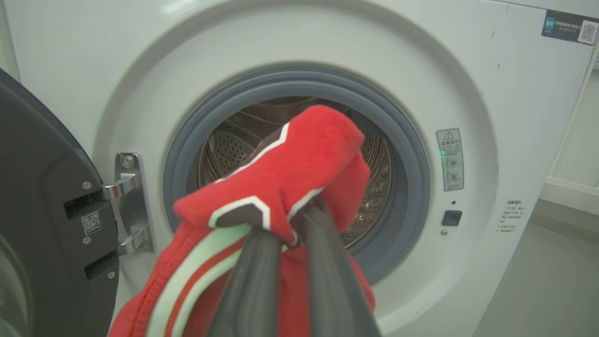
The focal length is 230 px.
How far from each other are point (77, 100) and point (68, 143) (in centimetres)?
6.1

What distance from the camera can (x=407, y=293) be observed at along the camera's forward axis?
0.350m

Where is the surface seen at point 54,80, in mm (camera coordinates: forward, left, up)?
(228, 253, 86)

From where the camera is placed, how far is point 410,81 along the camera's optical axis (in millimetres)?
247

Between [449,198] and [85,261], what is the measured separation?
42.6 centimetres

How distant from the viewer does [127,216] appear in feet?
0.967

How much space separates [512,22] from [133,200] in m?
0.464

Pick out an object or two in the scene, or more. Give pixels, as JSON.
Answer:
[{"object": "red garment", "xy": [299, 159]}]

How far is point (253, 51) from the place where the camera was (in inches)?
9.37

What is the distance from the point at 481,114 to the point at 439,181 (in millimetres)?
90

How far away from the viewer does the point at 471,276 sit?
1.036 ft

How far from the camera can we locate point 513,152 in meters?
0.255

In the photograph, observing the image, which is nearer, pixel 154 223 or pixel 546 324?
pixel 154 223

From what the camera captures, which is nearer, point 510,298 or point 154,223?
point 154,223

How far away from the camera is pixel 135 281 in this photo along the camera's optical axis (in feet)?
1.046

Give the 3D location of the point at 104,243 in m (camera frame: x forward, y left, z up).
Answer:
(0.246, 0.212, -0.088)

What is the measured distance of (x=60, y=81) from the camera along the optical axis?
0.748 ft
